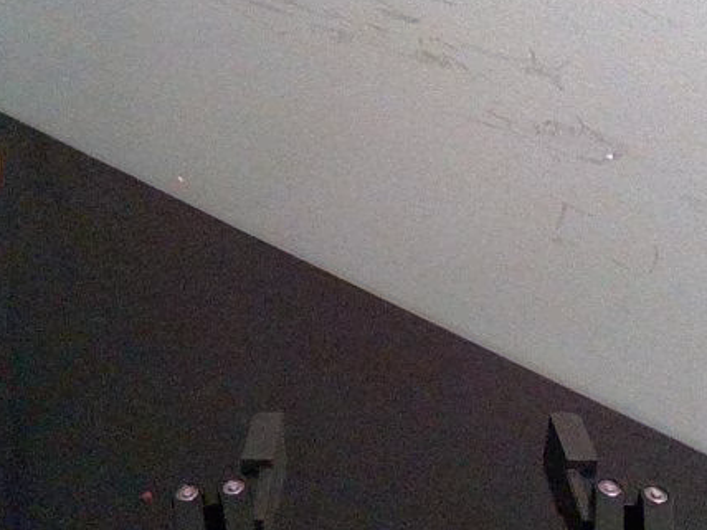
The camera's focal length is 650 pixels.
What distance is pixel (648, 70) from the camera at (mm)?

Depth: 344 millimetres.

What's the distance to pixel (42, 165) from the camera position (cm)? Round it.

Maybe 44 centimetres.

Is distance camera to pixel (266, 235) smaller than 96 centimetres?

Yes.

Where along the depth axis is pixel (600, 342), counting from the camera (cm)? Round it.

About 42 centimetres from the camera.

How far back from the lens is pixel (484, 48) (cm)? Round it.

37 centimetres or so.

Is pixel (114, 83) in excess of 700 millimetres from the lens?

No.

